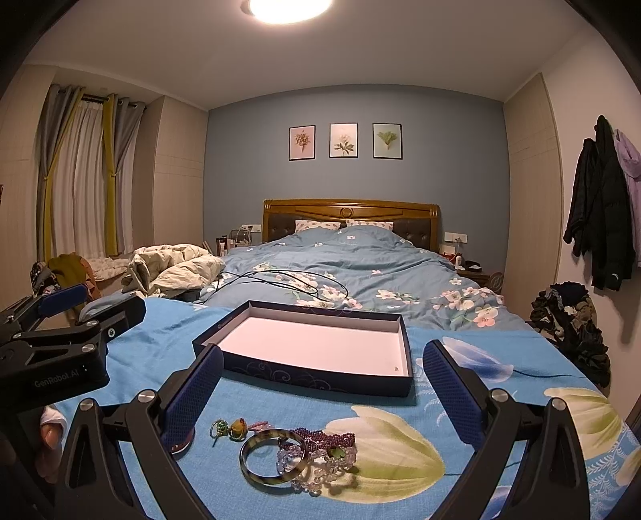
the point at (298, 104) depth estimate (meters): 2.27
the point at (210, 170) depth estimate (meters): 2.71
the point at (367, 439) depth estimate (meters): 0.20
